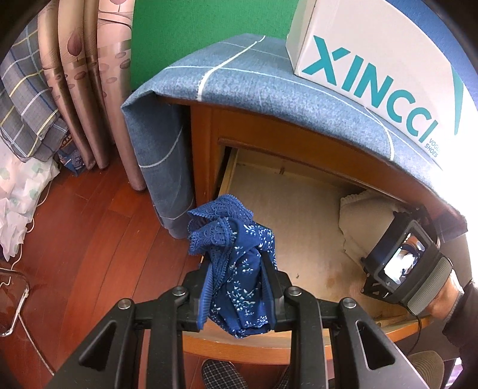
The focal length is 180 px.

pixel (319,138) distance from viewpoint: 15.5 centimeters
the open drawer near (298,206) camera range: 32.7 centimeters
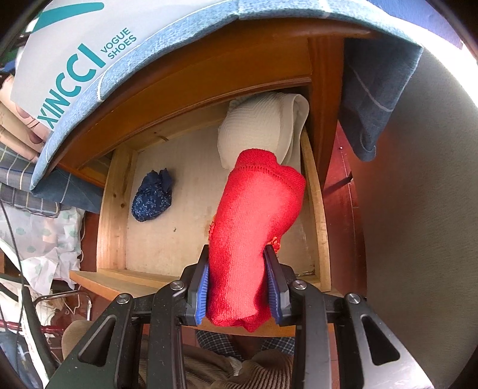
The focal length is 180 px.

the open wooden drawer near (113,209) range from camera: 30.9 centimeters
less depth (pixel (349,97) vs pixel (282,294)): Pixel (282,294)
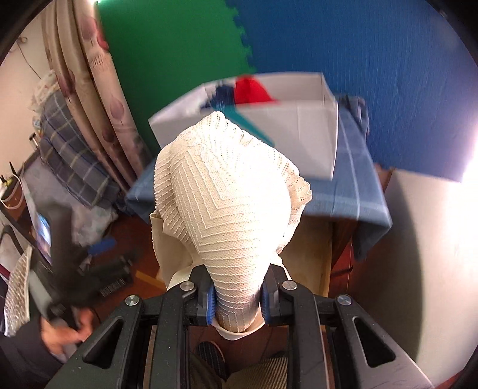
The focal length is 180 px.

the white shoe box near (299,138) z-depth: 21.3 centimeters
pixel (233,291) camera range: 7.6 centimeters
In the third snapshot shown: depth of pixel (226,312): 8.0 centimeters
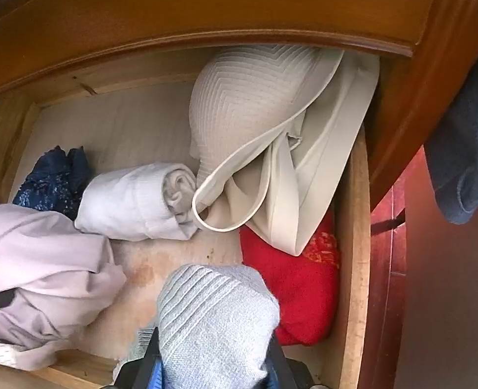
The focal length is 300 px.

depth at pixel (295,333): 15.4 centimeters
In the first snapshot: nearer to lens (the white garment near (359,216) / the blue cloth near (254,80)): The blue cloth
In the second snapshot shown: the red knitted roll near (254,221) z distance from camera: 10.2 centimeters
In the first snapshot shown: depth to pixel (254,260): 9.8 centimeters
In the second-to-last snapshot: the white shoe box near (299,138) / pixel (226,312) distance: 20.7 centimeters
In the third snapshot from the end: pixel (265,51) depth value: 10.1 centimeters
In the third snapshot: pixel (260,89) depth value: 24.7 centimeters
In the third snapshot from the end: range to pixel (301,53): 10.0 centimeters
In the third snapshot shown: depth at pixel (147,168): 39.0 centimeters
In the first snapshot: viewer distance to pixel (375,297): 17.3 centimeters
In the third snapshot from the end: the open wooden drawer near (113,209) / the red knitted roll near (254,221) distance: 33.1 centimeters
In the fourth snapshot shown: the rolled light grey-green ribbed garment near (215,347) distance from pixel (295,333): 8.0 centimeters
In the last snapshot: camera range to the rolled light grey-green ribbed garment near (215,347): 9.0 centimeters
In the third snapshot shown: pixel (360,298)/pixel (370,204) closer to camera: Pixel (370,204)
